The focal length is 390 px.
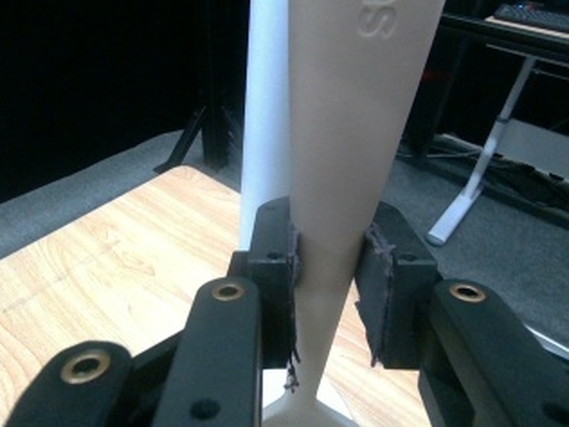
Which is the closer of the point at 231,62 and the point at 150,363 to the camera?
the point at 150,363

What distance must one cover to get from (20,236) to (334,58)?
150.7 centimetres

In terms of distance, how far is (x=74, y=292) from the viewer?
18.25 inches

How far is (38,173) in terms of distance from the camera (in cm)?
138.0

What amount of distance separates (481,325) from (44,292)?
513 mm

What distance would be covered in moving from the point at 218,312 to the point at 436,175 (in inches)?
78.48

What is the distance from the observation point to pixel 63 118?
1357 mm

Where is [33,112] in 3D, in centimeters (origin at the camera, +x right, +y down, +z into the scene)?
(-82.0, -33.0, 127.1)

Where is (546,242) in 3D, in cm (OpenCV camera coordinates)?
(106.3, 11.7, 157.4)

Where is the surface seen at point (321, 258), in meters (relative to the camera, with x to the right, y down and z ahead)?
(0.008, 0.010, 0.089)

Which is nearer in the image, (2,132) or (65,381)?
(65,381)

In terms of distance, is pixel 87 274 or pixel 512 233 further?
pixel 512 233

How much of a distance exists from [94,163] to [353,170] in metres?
1.656

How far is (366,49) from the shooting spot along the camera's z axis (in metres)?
0.060

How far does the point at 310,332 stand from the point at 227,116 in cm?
155.2

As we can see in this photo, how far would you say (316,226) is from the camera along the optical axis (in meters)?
0.084

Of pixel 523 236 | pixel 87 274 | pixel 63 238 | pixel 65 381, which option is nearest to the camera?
pixel 65 381

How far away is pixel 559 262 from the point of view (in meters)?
1.486

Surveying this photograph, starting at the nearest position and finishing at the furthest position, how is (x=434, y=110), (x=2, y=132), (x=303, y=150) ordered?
(x=303, y=150) < (x=2, y=132) < (x=434, y=110)

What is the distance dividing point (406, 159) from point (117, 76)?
1.377 metres

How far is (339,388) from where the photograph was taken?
0.398 m

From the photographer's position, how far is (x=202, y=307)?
6.6cm

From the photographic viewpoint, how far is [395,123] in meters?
0.069
